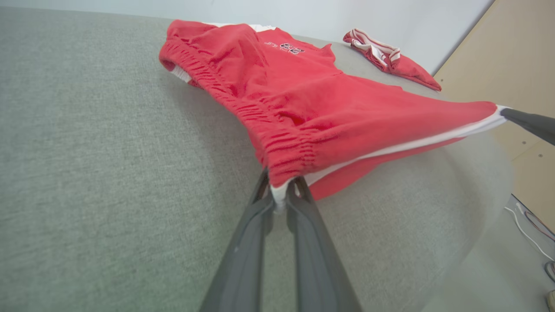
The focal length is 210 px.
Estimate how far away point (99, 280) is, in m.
0.10
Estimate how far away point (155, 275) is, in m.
0.11
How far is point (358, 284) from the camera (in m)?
0.15
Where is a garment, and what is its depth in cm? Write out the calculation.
Pixel: (393, 63)
Edge pixels: (388, 72), (399, 48)
Apparent size = √((399 - 388)² + (72 - 48)²) = 26 px
True size ≈ 5.2 cm
Distance from the camera = focal length × true size / apparent size = 210 × 5.2 / 26 = 42.0 cm
